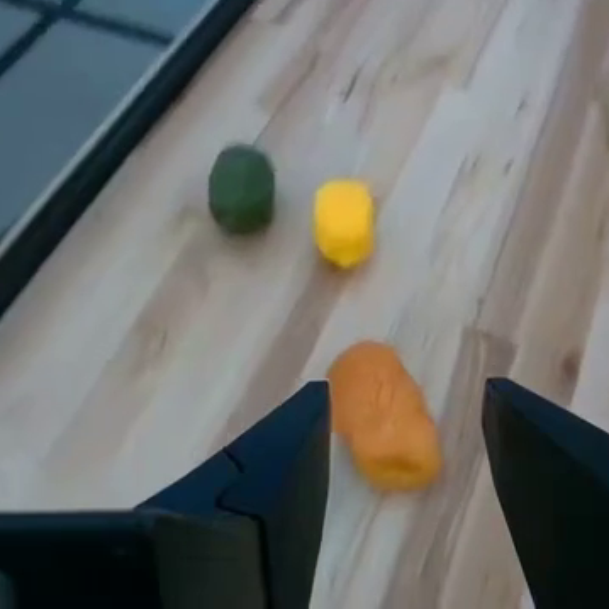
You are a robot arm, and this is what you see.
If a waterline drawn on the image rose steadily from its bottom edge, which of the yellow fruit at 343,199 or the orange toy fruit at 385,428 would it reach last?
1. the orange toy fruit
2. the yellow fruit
2
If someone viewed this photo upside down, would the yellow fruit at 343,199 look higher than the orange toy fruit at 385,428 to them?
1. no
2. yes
1
